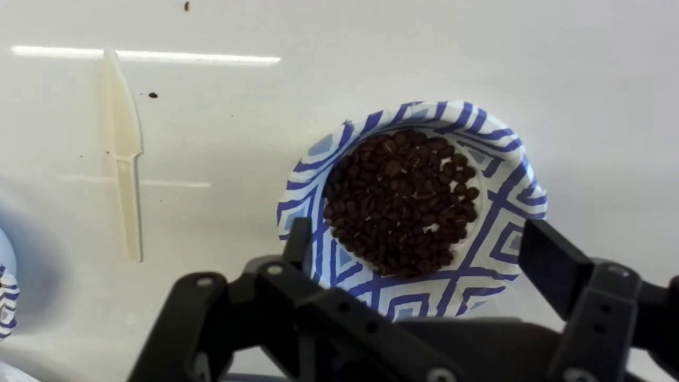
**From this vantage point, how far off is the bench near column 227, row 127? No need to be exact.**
24 centimetres

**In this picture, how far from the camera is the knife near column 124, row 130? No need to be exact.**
24 centimetres

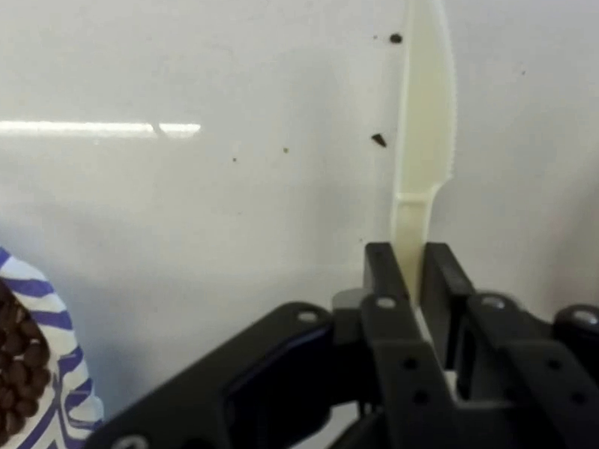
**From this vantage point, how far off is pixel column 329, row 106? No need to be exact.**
19 centimetres

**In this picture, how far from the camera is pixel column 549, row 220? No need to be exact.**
21 centimetres

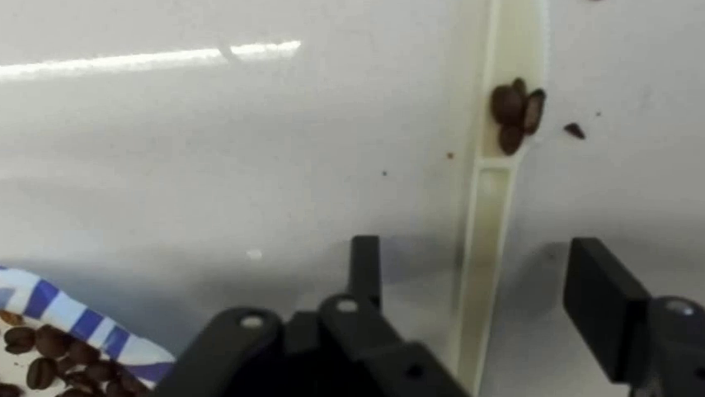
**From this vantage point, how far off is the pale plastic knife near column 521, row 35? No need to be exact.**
15 centimetres

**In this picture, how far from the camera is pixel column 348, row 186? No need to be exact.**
17 centimetres

